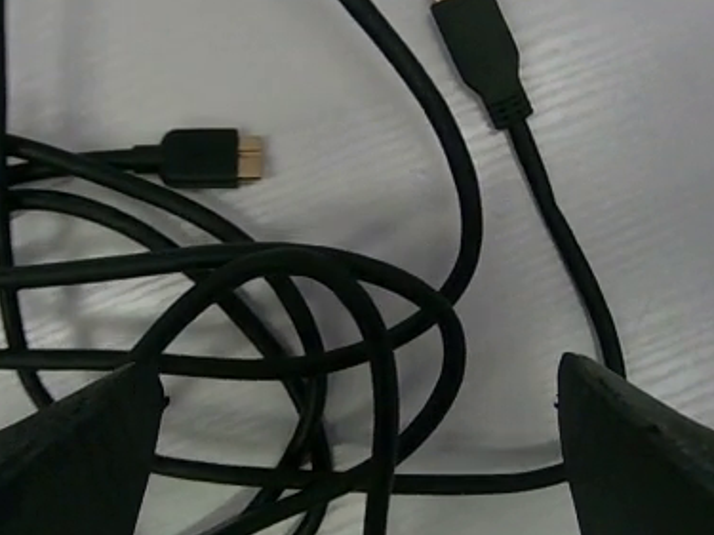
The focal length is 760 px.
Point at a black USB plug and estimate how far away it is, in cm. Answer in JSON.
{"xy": [478, 39], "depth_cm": 18.8}
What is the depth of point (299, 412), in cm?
20.6
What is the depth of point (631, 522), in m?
0.109
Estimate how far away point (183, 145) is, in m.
0.194
